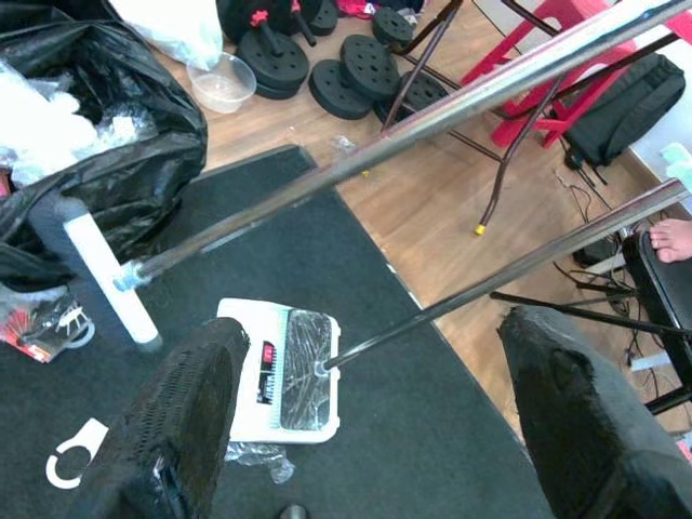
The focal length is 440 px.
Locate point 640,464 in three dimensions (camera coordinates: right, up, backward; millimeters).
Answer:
(40, -29, -60)

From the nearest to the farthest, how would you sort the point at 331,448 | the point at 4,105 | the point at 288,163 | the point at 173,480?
the point at 173,480, the point at 4,105, the point at 331,448, the point at 288,163

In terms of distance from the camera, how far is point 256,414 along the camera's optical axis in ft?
2.663

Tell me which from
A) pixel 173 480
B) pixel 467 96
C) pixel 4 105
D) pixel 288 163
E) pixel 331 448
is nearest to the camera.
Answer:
pixel 173 480

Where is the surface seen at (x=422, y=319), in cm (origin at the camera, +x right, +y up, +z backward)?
(10.2, -9.1, -62.5)

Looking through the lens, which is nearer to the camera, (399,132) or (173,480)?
(173,480)

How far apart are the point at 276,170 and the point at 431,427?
733mm

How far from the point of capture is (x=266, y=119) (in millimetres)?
1198

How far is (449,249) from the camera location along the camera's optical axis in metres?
1.309

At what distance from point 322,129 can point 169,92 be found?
55.0 centimetres

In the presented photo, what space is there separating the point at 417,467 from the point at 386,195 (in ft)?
2.372

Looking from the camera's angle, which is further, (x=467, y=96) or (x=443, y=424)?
(x=443, y=424)

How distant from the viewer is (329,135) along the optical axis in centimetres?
128.0

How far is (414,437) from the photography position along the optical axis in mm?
976

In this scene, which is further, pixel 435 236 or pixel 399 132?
pixel 435 236

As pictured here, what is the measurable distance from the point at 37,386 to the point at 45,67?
0.526m

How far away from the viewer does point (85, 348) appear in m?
0.753

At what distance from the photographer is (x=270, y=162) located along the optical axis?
3.692 ft

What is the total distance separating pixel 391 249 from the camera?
47.31 inches

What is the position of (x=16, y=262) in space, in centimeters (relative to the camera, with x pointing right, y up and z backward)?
(-45.6, -1.0, -59.5)

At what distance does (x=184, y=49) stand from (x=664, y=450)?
1.259 m

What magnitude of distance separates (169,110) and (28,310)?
1.364ft

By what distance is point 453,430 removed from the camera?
1.029 meters
